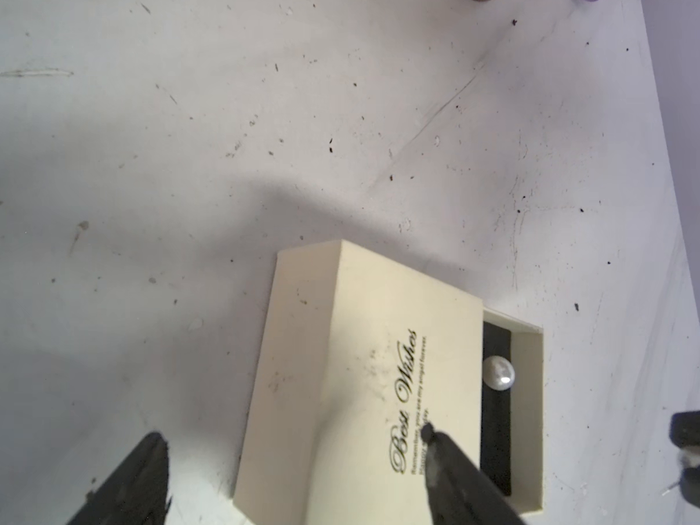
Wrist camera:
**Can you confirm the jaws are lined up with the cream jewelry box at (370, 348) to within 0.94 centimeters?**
no

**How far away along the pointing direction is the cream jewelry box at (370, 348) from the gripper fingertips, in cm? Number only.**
2.9

